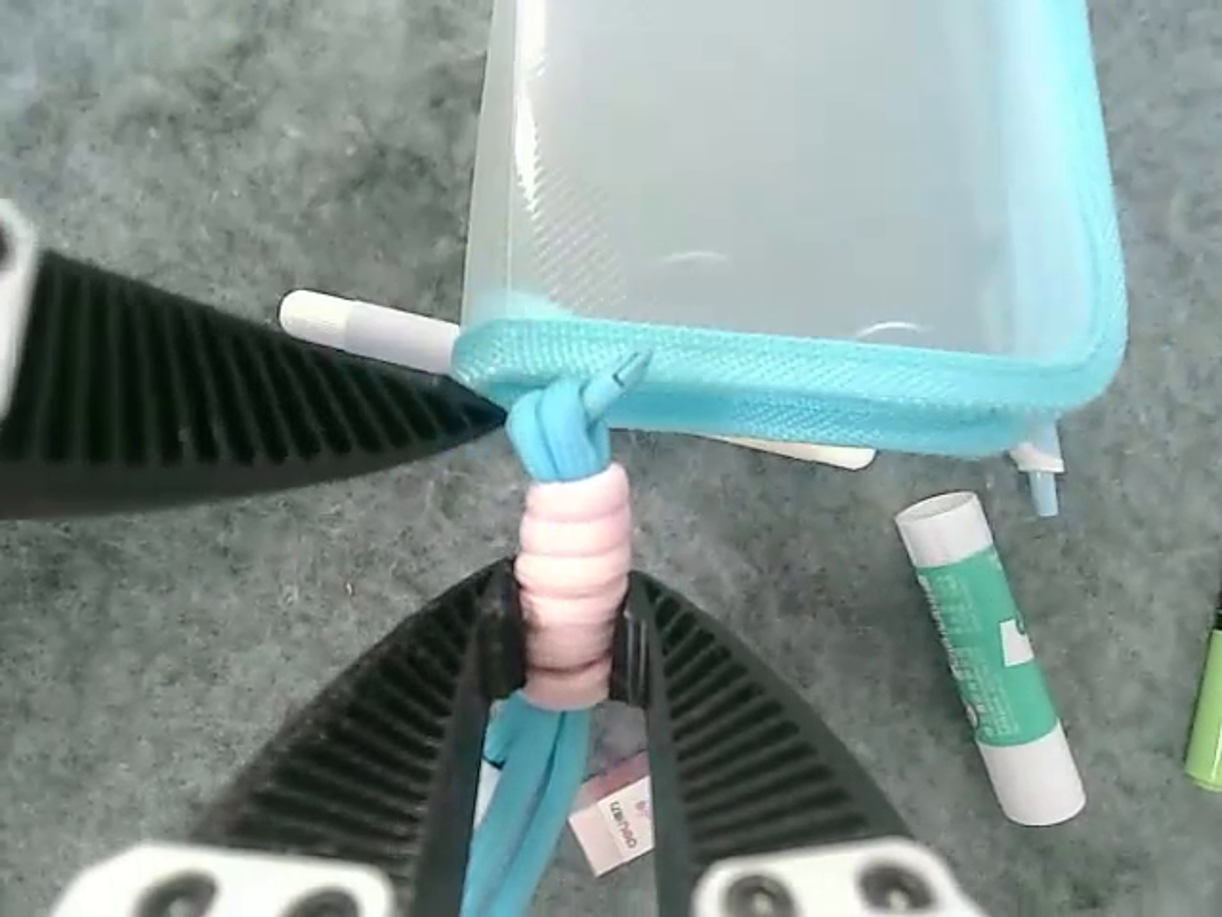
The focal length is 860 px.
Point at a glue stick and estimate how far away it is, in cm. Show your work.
Location: (986, 648)
Opposite edges: (952, 676), (1031, 647)
Apparent size = sqrt((1031 - 952)^2 + (676 - 647)^2) = 84 px
True size ≈ 1.9 cm
Distance from the camera = focal length * true size / apparent size = 860 * 1.9 / 84 = 19.5 cm
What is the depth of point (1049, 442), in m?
0.22
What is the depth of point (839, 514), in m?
0.22
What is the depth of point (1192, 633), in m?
0.23
